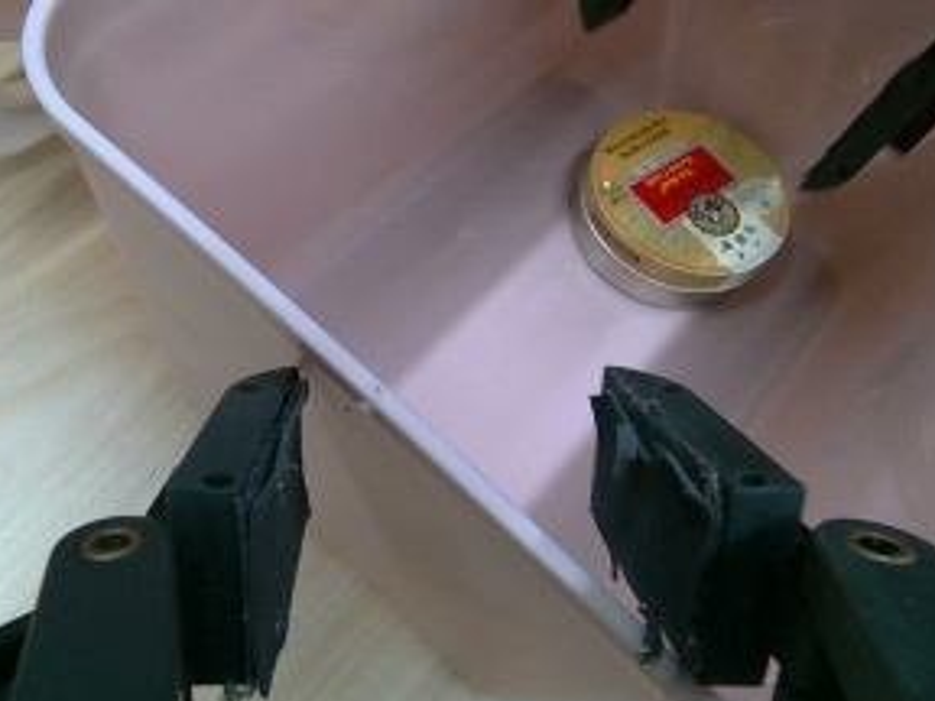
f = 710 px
| true width of the round gold-coloured metal tin | 7 cm |
| the red label observed depth | 24 cm |
| the round gold-coloured metal tin distance from viewpoint | 23 cm |
| d(the round gold-coloured metal tin at (x=683, y=219), the red label at (x=693, y=176)) | 2 cm |
